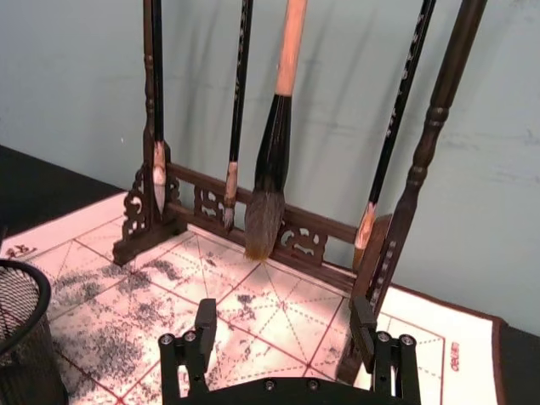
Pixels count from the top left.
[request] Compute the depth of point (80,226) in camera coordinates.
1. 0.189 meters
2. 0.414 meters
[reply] 2
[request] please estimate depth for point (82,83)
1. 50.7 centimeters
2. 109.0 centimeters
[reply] 1
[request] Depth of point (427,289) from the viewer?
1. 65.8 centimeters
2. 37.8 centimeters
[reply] 2
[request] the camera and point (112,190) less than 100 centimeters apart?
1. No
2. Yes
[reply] 2
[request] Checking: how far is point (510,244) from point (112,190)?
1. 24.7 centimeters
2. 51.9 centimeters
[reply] 2
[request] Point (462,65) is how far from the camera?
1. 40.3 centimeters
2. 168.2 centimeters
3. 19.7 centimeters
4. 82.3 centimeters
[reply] 3
